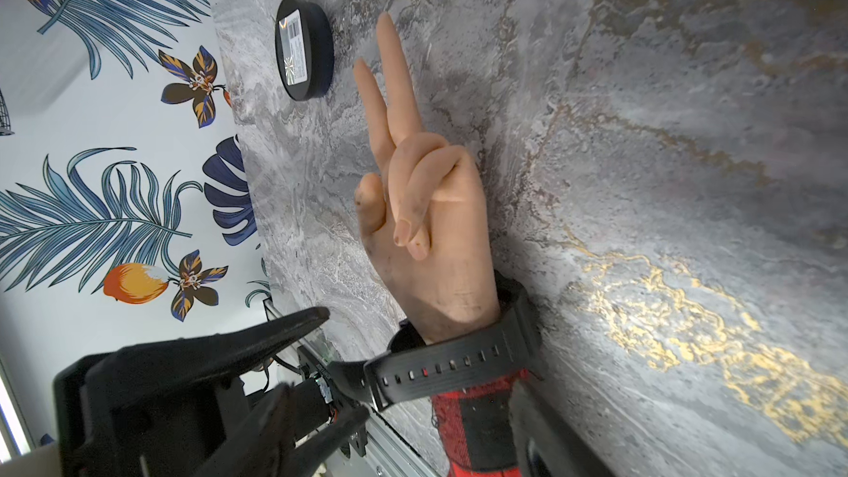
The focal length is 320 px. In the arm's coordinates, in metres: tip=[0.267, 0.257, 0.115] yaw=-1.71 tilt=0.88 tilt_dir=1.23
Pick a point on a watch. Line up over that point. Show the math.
Watch: at (417, 369)
Where the gripper would land: (572, 284)
Gap right in the image ≈ -0.039 m
Gap up in the image ≈ -0.037 m
Image right, in the arm's axes = (cos(yaw), sin(yaw)) = (cos(-1.71), sin(-1.71)) = (-0.139, -0.990)
Image up, in the arm's axes = (-sin(yaw), cos(yaw)) = (0.990, -0.139)
Move = gap right × image right + gap up × image up = -0.039 × (-0.139, -0.990) + (-0.037) × (0.990, -0.139) = (-0.031, 0.044) m
Goal = tip + move = (0.267, 0.257) + (-0.031, 0.044) = (0.236, 0.301) m
Distance to move = √((-0.031)² + 0.044²) = 0.054 m
Lined up before moving (within 0.02 m)? 0.054 ≥ 0.02, so no
